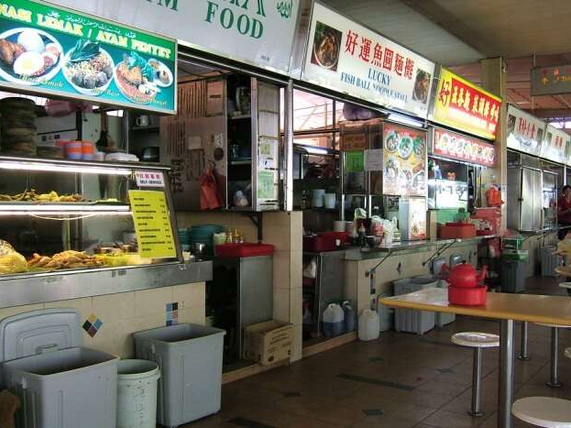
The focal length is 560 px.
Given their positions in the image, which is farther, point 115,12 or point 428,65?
point 428,65

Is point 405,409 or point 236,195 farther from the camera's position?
point 236,195

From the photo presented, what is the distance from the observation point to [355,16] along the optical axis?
29.3 feet

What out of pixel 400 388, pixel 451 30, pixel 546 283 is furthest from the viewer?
pixel 546 283

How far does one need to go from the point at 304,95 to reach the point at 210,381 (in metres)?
13.0

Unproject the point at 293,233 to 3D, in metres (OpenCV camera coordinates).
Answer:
(0.09, 0.20, 5.83)

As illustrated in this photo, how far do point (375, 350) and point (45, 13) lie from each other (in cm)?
470

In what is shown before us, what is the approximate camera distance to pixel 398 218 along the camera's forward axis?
840cm

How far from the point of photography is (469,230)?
9.15 meters

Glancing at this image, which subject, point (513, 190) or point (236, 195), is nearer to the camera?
point (236, 195)

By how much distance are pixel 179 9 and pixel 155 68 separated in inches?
21.9

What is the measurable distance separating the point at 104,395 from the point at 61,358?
43 centimetres

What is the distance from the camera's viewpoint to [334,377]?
5.35 metres

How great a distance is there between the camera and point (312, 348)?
6.15 metres

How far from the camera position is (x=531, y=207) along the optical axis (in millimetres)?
13193

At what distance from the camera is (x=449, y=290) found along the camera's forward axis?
3.41m

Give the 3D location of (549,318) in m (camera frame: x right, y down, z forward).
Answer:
(1.40, 0.55, 2.94)

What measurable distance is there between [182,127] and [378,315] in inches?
129

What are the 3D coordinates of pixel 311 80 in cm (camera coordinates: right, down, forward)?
(28, -146, 610)

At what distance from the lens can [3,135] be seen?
3.88 m

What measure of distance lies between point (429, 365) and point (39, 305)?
3.90 m

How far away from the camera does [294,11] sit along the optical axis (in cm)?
566

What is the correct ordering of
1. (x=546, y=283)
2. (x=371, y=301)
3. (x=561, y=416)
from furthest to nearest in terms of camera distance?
(x=546, y=283)
(x=371, y=301)
(x=561, y=416)
